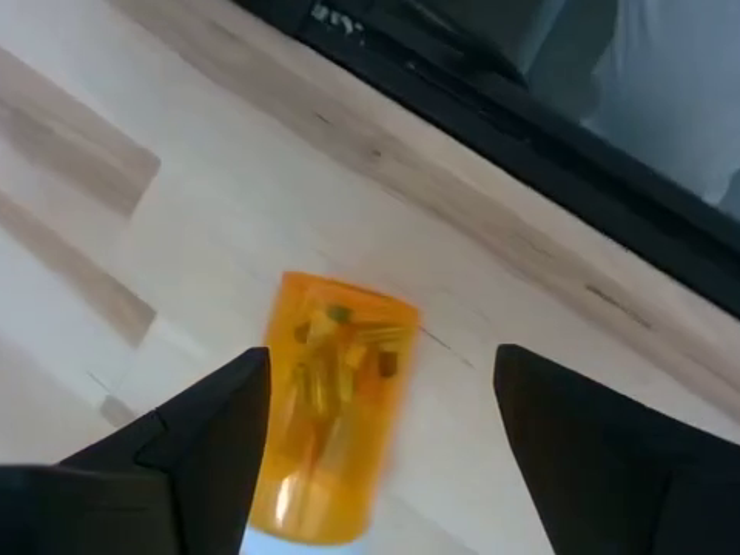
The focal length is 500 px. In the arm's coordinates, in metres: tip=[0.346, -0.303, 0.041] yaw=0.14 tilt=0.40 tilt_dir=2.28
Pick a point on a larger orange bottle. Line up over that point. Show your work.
Larger orange bottle: pixel (329, 404)
Spot straight below the gripper: (399, 346)
Error right in the picture ≈ -0.019 m
Error up in the picture ≈ -0.015 m
Picture right, in the arm's axes = (cos(yaw), sin(yaw)) = (cos(0.14), sin(0.14)) = (0.990, 0.140)
Picture up, in the arm's axes = (-sin(yaw), cos(yaw)) = (-0.140, 0.990)
Move = error right × picture right + error up × picture up = -0.019 × (0.990, 0.140) + (-0.015) × (-0.140, 0.990) = (-0.017, -0.018) m
Target = tip + move = (0.346, -0.303) + (-0.017, -0.018) = (0.329, -0.321) m
Length of the move = √((-0.017)² + (-0.018)²) = 0.025 m
Lined up already (within 0.02 m)? 0.025 ≥ 0.02, so no
